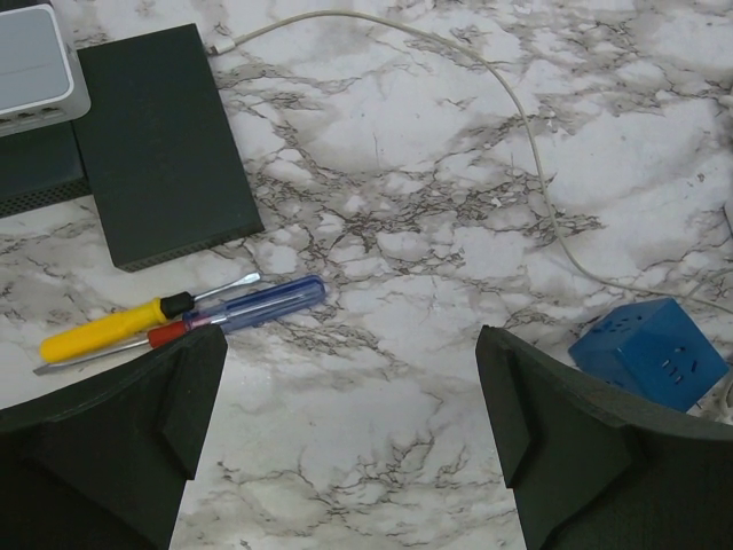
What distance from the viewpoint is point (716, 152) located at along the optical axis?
384mm

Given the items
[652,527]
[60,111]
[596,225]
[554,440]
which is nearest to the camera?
[652,527]

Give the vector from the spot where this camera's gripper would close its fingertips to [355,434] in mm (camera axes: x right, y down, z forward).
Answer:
(-4, 89, 165)

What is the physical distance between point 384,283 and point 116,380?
0.248 metres

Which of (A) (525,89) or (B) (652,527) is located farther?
(A) (525,89)

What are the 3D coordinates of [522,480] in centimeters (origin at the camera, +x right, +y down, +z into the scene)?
(3.8, 5.0, 11.2)

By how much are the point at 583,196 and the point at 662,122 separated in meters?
0.107

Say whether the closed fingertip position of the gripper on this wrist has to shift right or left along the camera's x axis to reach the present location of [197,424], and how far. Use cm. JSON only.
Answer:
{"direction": "left", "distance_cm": 4.4}

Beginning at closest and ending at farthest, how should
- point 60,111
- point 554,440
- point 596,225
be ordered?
point 554,440 → point 60,111 → point 596,225

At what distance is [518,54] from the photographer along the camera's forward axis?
380 millimetres

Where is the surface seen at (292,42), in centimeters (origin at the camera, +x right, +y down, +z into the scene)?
(-6.3, -19.1, 35.9)

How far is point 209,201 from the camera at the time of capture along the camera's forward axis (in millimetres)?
306

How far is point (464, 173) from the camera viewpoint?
356 millimetres

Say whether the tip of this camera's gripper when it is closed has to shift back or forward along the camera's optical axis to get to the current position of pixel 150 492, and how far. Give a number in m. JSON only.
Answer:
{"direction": "back", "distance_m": 0.047}

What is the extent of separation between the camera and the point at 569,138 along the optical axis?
37.1cm

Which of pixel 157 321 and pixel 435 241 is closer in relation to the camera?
pixel 157 321

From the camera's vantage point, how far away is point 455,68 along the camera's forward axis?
0.371 m

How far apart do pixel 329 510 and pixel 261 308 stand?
0.475 ft

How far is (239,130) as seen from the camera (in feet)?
1.123

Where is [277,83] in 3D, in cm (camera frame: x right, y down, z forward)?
(-7.3, -15.6, 35.2)

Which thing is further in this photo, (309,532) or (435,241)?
(435,241)

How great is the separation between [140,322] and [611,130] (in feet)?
1.301

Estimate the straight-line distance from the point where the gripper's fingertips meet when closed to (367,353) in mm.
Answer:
178

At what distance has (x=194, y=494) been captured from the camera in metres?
0.296

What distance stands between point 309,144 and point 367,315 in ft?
0.455

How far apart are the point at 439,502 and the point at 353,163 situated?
25.6cm

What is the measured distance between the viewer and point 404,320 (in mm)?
331
